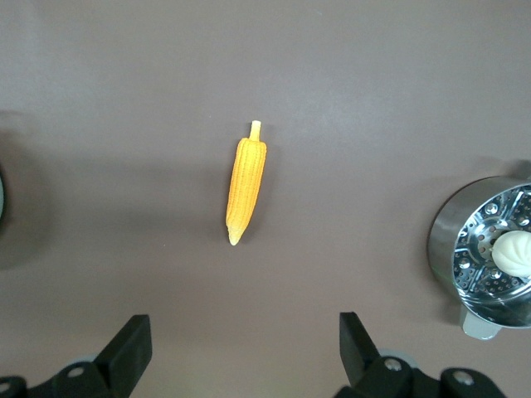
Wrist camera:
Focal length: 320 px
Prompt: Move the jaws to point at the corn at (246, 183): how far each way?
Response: 2.0 centimeters left and 4.5 centimeters up

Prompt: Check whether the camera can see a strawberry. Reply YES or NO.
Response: NO

